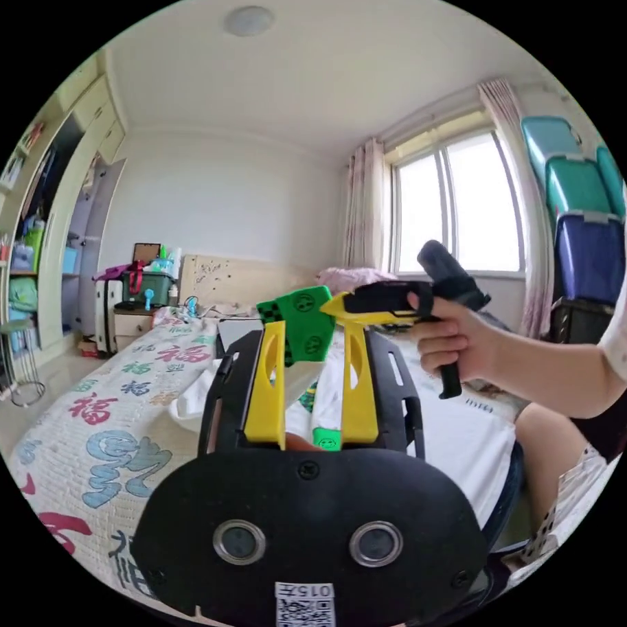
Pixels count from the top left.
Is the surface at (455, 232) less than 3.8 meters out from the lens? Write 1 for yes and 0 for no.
1
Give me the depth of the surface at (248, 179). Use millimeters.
Maybe 2641 millimeters.
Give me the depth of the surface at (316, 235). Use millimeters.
Approximately 3320 millimeters.
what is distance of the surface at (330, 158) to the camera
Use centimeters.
Maybe 321.2 centimeters.
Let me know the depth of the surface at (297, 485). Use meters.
About 0.040 meters.
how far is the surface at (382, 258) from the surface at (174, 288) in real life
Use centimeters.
About 302.2 centimeters apart.
